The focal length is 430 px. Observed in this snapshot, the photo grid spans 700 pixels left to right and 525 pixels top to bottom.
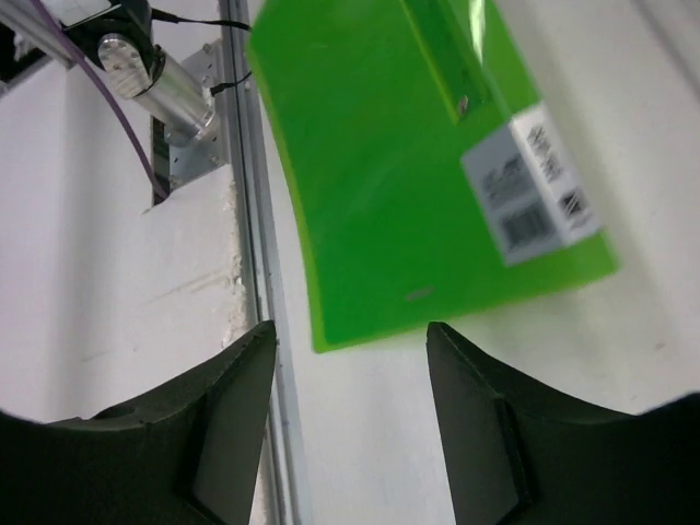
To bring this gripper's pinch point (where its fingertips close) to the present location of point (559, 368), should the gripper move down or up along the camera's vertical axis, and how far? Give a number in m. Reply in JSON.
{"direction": "down", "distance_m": 0.045}

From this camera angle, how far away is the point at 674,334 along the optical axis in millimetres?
263

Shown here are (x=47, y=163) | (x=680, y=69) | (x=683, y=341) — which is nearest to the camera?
(x=683, y=341)

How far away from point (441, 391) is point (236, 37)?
1.838 feet

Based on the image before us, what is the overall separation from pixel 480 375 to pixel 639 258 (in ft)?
0.83

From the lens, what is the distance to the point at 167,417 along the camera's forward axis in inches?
2.76

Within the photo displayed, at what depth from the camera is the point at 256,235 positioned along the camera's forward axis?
1.431 feet

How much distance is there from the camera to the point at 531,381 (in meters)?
0.09

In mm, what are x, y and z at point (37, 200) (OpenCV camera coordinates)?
(-477, -97, 639)

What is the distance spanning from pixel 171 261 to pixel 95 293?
4.92 inches

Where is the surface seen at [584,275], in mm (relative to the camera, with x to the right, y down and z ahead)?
(119, 5, 222)

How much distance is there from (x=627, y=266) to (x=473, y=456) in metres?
0.25

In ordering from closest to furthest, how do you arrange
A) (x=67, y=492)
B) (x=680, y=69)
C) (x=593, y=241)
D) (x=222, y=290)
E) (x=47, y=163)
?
(x=67, y=492) < (x=593, y=241) < (x=680, y=69) < (x=222, y=290) < (x=47, y=163)

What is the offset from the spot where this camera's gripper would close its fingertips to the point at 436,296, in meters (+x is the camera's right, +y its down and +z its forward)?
(0.057, -0.002, 0.141)

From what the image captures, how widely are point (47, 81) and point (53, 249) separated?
35.7 centimetres

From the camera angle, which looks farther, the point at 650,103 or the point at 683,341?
the point at 650,103

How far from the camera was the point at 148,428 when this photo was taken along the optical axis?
0.06m

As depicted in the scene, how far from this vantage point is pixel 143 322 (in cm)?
46.3

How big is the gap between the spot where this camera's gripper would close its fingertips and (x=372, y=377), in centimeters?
20.1

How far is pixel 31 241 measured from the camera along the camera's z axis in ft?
2.01

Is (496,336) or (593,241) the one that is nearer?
(593,241)

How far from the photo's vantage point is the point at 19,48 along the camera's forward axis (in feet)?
2.76

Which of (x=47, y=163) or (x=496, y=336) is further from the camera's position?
(x=47, y=163)

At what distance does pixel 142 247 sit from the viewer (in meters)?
0.50

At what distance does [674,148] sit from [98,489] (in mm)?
367

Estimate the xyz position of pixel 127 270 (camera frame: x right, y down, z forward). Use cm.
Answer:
(-26.8, 0.6, 50.2)

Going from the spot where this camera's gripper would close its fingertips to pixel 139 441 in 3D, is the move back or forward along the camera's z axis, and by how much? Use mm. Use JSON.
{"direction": "back", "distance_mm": 93}
